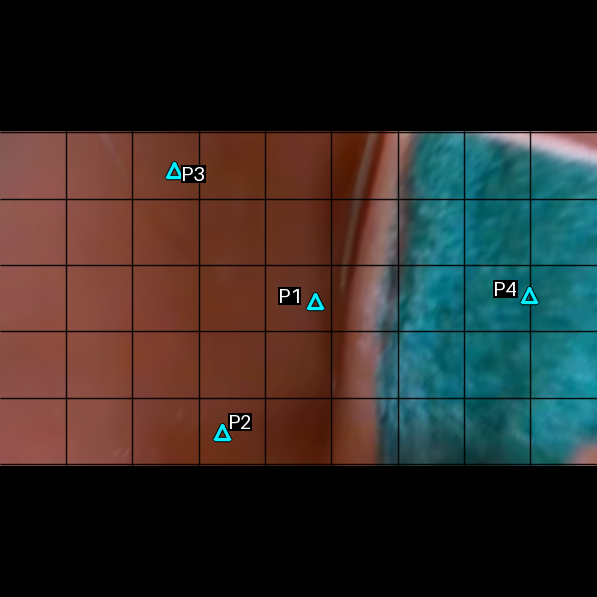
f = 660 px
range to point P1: 9.9 cm.
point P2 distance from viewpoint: 10.5 cm.
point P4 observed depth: 9.2 cm.
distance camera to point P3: 9.6 cm.
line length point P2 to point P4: 5.2 cm.
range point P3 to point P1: 2.8 cm.
